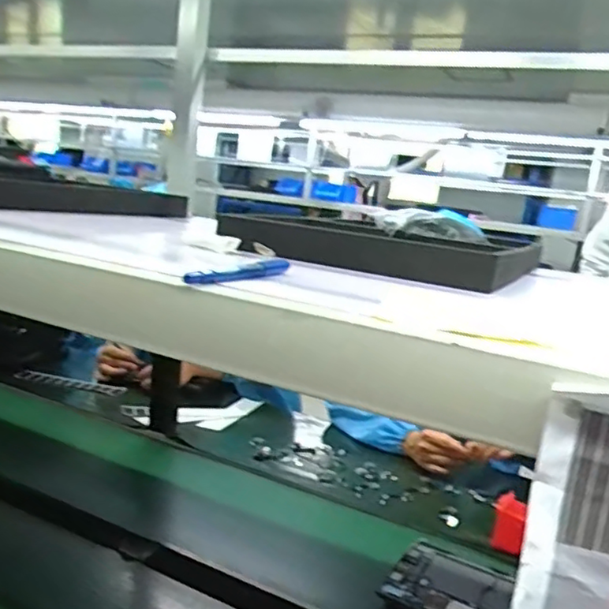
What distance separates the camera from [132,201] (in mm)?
970

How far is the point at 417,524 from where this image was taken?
1.083 meters

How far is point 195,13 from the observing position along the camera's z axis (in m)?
0.976

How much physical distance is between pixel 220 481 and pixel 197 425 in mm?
147

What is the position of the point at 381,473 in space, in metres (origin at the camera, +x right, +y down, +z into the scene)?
(0.150, 0.331, 1.228)

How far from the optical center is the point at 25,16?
7.317 ft

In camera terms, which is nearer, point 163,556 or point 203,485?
point 163,556

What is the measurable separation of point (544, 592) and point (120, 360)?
1.197 m

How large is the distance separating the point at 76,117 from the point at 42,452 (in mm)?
1925

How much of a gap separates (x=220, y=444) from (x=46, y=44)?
1980 millimetres

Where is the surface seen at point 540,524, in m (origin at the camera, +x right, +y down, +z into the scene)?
(0.118, 0.110, 0.314)

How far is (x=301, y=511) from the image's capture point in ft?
3.649

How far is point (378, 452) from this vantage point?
4.389 feet

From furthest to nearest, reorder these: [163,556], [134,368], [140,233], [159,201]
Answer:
1. [134,368]
2. [159,201]
3. [140,233]
4. [163,556]

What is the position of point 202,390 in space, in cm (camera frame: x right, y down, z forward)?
(-22.7, 19.0, 139.4)

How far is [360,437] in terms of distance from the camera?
4.503 ft

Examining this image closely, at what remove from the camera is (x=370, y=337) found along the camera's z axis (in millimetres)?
361

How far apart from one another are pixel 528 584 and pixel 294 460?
3.053 ft

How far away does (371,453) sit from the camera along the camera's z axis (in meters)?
1.320

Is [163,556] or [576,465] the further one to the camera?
[163,556]

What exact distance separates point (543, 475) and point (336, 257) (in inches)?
19.93

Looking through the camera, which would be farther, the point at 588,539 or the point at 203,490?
the point at 203,490

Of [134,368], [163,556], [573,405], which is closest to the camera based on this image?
[573,405]
